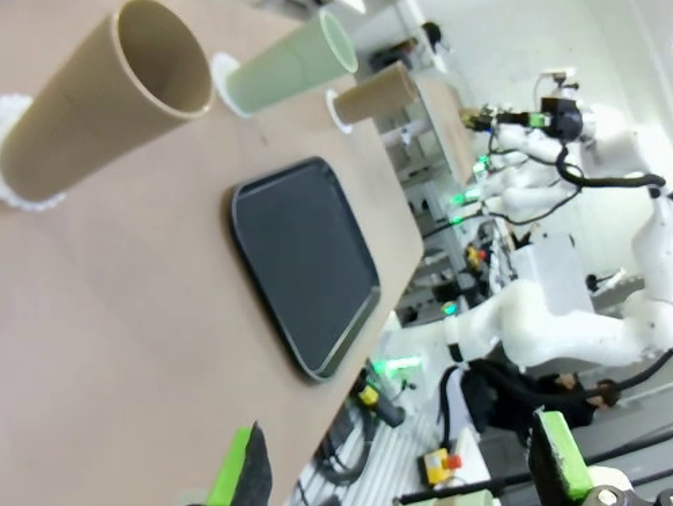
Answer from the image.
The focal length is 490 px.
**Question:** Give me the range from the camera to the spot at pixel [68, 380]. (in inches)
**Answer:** 12 in

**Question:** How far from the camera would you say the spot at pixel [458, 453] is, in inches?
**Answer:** 48 in

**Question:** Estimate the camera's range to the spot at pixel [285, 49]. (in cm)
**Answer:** 58 cm

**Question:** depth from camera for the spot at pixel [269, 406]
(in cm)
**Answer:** 50 cm

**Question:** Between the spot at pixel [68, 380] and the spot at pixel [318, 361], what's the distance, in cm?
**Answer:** 34 cm

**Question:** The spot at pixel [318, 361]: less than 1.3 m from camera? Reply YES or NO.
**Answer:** YES

